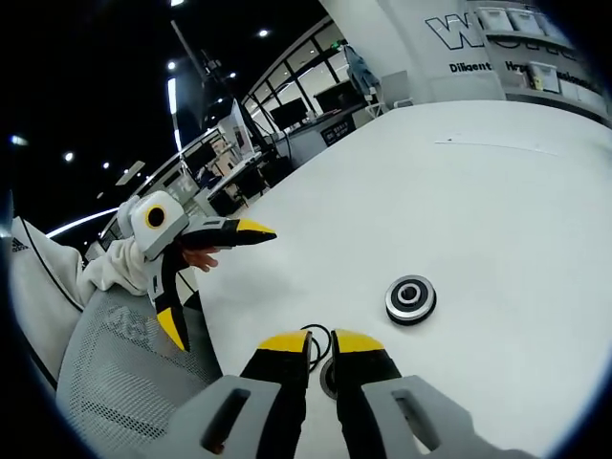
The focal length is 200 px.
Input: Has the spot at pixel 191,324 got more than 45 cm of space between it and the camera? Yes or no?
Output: No.
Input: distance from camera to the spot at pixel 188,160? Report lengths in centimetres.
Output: Around 298 cm.
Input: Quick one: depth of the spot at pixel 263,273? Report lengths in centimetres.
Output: Around 30 cm.
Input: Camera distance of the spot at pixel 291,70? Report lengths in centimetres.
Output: Around 318 cm.
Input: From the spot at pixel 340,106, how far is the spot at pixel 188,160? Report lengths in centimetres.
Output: Around 276 cm.
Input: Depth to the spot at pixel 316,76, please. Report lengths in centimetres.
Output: Around 304 cm.
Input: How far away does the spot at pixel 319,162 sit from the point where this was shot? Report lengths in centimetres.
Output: Around 63 cm.
